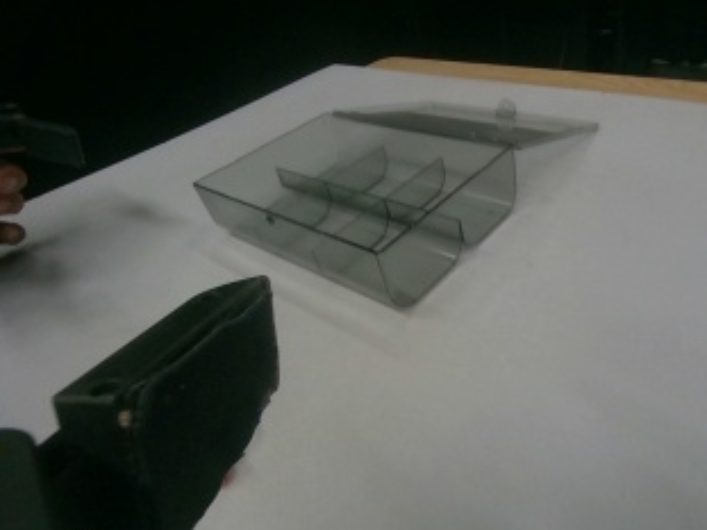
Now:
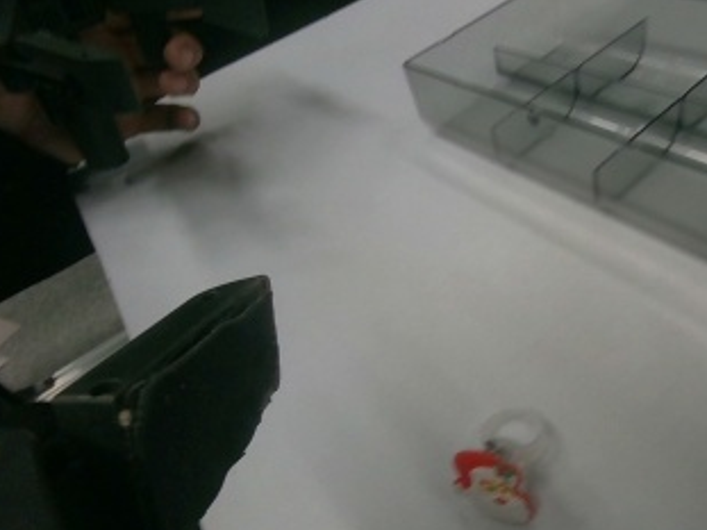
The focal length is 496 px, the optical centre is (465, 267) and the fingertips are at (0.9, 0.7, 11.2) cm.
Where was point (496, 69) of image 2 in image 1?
[281, 183]
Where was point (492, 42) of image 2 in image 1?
[274, 164]
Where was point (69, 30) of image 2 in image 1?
out of view
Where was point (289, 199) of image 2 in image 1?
[100, 290]
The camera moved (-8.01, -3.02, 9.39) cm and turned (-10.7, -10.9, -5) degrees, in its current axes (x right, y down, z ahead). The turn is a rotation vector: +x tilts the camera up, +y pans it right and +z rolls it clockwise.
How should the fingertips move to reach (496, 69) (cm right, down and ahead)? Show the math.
Same point in image 1: (281, 183)
Lens distortion: small
With the camera's turn undone = (281, 183) rotated by (10.7, 10.9, 5) degrees = (388, 78)
Disparity in x = 388 − 496 = -108 px
Pixels from centre = 388 − 465 = -77 px
Depth = (focal length × move right − pixels from centre × move ahead) / disparity = (496 × (-8.01) − (-77) × 9.39) / (-108) = (-3972.96 − (-723.03)) / (-108) = -3249.93 / (-108) = 30.1 cm
Right of the camera = (x − centre x) × depth / focal length = (496 − 465) × 30.1 / 496 = 1.9 cm
Down from the camera = (y − centre y) × depth / focal length = (69 − 267) × 30.1 / 496 = -12.0 cm
Offset = (right, down, depth) − fingertips = (1.9, -12.0, 30.1) − (0.9, 0.7, 11.2) = (1.0, -12.7, 18.9) cm
Would closing now pinch that exact spot? no
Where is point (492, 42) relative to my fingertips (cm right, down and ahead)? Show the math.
Same point in image 1: (274, 164)
Lens distortion: small
With the camera's turn undone = (274, 164) rotated by (10.7, 10.9, 5) degrees = (382, 58)
Disparity in x = 382 − 492 = -110 px
Pixels from centre = 382 − 465 = -83 px
Depth = (focal length × move right − pixels from centre × move ahead) / disparity = (496 × (-8.01) − (-83) × 9.39) / (-110) = (-3972.96 − (-779.37)) / (-110) = -3193.59 / (-110) = 29.0 cm
Right of the camera = (x − centre x) × depth / focal length = (492 − 465) × 29.0 / 496 = 1.6 cm
Down from the camera = (y − centre y) × depth / focal length = (42 − 267) × 29.0 / 496 = -13.2 cm
Offset = (right, down, depth) − fingertips = (1.6, -13.2, 29.0) − (0.9, 0.7, 11.2) = (0.7, -13.9, 17.8) cm
Would closing now pinch that exact spot? no
